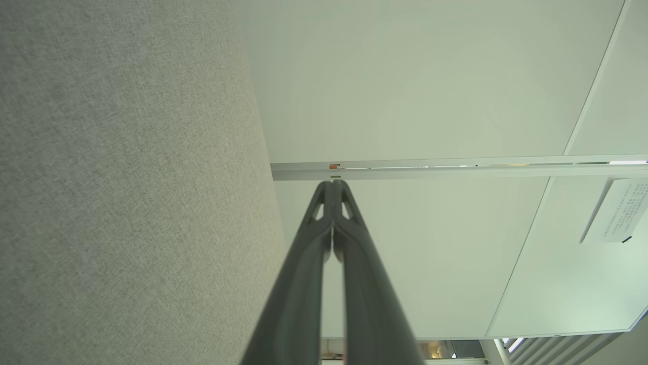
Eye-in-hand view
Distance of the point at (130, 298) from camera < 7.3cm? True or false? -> false
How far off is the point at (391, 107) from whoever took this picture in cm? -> about 71.2cm
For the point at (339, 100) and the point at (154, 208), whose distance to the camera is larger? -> the point at (339, 100)
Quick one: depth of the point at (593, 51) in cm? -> about 58.6cm
